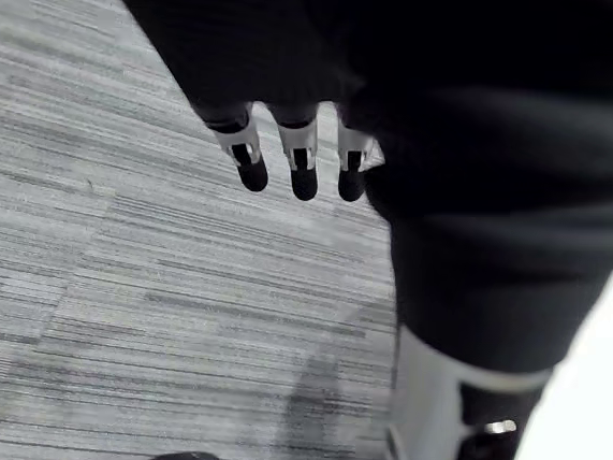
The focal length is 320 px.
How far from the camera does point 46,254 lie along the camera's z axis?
51.6 cm

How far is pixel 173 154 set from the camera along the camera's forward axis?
2.235ft

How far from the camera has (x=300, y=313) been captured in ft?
1.96

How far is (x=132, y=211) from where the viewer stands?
23.35 inches

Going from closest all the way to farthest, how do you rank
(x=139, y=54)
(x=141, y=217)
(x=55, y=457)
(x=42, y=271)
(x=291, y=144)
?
(x=291, y=144), (x=55, y=457), (x=42, y=271), (x=141, y=217), (x=139, y=54)

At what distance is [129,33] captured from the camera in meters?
0.82

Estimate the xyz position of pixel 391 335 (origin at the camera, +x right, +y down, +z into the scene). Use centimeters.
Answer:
(16.9, 21.1, 63.5)

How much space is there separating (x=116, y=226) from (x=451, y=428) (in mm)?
617

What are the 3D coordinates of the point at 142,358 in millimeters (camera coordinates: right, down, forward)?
(-246, 193, 485)

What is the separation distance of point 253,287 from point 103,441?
298 mm

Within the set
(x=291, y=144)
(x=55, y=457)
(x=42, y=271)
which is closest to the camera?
(x=291, y=144)

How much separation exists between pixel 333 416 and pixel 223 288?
11.24 inches

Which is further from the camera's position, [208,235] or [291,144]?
[208,235]

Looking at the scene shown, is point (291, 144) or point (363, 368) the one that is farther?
point (363, 368)

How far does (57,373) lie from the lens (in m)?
0.45

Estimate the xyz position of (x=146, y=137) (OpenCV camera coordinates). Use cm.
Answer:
(-32.7, -18.9, 68.2)

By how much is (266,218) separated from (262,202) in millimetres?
40

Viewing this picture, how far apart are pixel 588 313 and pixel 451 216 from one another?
36mm

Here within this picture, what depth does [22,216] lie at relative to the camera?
20.96 inches

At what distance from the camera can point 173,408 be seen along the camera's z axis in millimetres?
467

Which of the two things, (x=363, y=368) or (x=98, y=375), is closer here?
(x=98, y=375)

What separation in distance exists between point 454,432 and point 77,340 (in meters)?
0.55

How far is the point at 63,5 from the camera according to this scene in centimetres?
80.2
